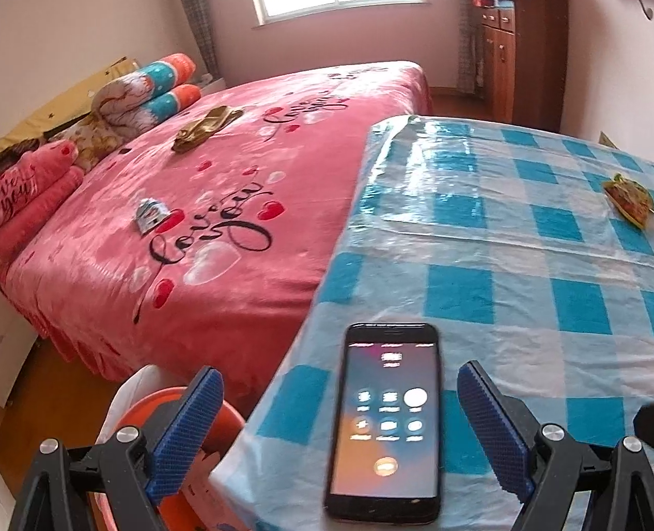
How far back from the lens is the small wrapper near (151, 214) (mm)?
~674 millimeters
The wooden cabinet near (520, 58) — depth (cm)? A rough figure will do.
~111 centimeters
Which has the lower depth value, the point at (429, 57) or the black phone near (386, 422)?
the black phone near (386, 422)
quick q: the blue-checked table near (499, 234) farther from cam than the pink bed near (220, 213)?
nope
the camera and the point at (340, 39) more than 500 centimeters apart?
nope
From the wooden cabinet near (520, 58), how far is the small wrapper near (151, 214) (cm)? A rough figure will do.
~171 centimeters
